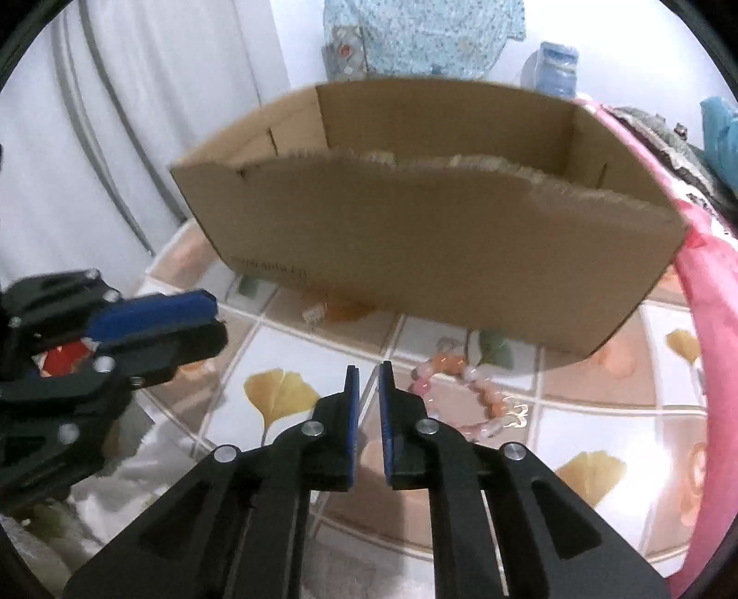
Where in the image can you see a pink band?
(711, 369)

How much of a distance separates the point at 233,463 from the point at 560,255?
0.140 meters

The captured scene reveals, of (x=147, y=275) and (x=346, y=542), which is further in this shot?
(x=147, y=275)

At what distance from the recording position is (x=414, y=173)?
99 millimetres

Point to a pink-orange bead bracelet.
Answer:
(471, 401)

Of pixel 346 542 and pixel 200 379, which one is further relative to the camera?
pixel 200 379

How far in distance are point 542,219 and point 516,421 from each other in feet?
0.356

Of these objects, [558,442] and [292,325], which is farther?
[292,325]

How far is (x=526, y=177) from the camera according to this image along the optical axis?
8.1 cm

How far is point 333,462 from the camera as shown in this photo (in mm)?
68

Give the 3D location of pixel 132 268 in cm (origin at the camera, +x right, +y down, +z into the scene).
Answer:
(-111.0, -17.3, 100.9)

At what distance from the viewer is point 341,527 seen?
114mm

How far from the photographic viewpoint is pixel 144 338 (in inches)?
3.01

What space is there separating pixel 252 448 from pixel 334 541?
73 mm

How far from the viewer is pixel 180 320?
3.79 inches

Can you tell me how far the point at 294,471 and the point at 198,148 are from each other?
217 mm

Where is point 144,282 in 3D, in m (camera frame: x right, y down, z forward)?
(-0.260, -0.027, 0.259)

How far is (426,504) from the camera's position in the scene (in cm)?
11.6

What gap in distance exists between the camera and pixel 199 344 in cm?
9.3
